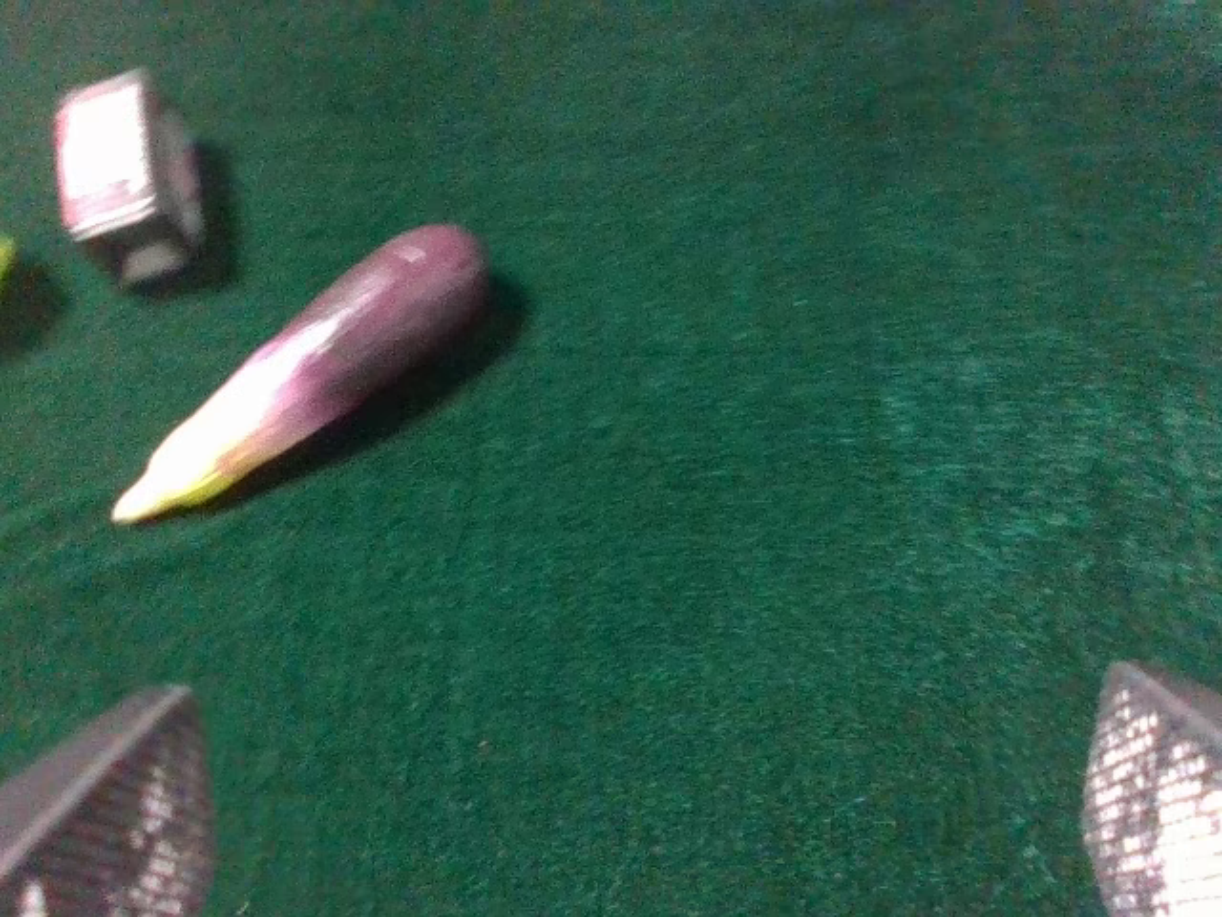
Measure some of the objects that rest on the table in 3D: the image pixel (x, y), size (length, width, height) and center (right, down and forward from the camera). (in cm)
purple eggplant: [424, 285], [17.1, 3.7, 4.3], [-11.8, -2.8, 46.2] cm
small white box: [128, 184], [7.7, 4.7, 4.5], [-20.8, -11.9, 51.2] cm

